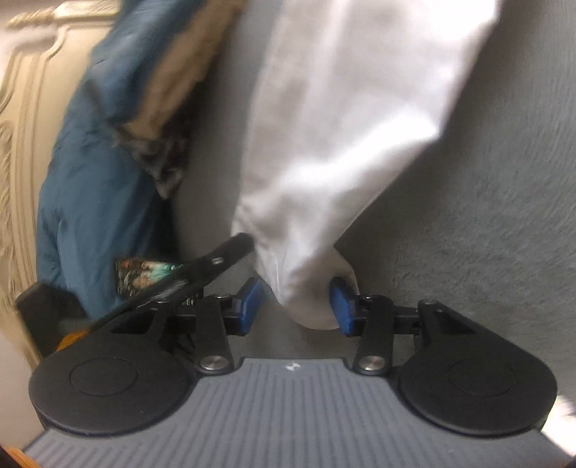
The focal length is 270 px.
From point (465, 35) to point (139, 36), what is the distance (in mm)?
290

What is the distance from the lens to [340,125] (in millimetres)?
127

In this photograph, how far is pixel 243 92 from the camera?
0.237 metres

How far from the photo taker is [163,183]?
0.373m

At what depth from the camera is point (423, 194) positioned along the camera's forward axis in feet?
0.391

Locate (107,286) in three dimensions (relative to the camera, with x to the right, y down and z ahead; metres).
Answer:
(-0.343, 0.098, 0.397)

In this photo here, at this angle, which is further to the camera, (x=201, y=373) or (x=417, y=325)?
(x=417, y=325)

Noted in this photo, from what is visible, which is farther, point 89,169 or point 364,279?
point 89,169

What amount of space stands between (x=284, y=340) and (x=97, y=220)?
0.418 m

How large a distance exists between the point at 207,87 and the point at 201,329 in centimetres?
34.0

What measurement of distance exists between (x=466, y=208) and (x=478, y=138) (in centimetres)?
3.2

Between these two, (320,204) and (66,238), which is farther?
(66,238)

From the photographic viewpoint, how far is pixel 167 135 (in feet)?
1.059

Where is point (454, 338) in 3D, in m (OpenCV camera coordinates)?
(0.047, 0.031, 0.064)

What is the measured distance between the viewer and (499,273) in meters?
0.092

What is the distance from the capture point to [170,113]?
0.852 feet

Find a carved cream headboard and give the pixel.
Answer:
(25, 126)

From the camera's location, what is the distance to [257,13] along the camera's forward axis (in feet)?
0.665
